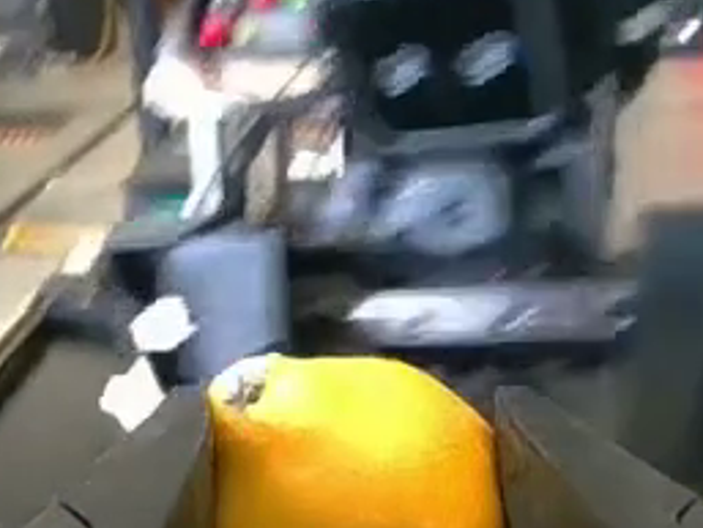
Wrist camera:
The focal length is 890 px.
**Tell me the distance from the viewpoint to the spot at (34, 469). Round it. Don't use digits.**
Twenty inches

**From the camera, how far is the spot at (660, 233)? Round it. Don't use digits.**
Seven inches

**What is the depth value of the spot at (460, 469)? Round it. Don't use digits.**
Four inches

**I want to know how far the spot at (285, 414) is from the camera. Round it. Don't use digits.**
Four inches

**Give the depth of the spot at (170, 485) relative to the camera. Round it. Don't use digits.**
Three inches

**From the camera's point of view, which is nearer: the spot at (45, 36) or the spot at (4, 176)?**
The spot at (4, 176)

